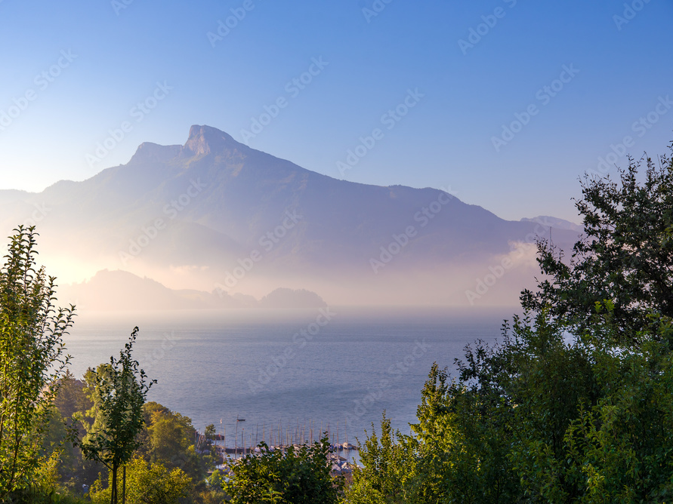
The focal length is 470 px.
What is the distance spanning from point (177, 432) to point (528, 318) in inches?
1694

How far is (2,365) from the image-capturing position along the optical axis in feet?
29.2

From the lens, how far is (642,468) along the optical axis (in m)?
6.63

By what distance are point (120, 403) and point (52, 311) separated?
265 inches

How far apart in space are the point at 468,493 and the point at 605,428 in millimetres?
3491

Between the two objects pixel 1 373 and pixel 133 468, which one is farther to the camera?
pixel 133 468

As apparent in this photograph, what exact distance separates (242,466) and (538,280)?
50.3 ft

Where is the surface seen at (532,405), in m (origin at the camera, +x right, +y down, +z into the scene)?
(3.50, 2.74, 8.51)

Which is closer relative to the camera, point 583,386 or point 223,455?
point 583,386

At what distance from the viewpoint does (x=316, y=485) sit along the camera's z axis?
905 centimetres

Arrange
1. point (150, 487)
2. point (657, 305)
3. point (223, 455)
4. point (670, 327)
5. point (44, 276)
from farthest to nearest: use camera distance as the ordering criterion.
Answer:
1. point (223, 455)
2. point (150, 487)
3. point (657, 305)
4. point (44, 276)
5. point (670, 327)

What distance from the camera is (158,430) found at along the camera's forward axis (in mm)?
45965

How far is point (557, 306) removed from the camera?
18.1 meters

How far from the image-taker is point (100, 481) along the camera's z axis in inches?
1620

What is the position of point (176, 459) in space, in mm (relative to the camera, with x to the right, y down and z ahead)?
(-15837, 20483, 46432)

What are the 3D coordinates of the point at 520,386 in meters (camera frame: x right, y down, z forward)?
(3.57, 2.62, 9.27)

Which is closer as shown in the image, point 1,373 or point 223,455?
point 1,373

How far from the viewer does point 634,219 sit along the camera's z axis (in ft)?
53.0

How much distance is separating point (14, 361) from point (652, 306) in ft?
58.3

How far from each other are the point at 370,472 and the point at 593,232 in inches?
485

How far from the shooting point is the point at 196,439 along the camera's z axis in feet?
244

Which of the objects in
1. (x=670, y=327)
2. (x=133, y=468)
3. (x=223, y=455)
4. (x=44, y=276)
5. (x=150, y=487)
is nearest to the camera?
(x=670, y=327)

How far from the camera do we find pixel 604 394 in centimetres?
810
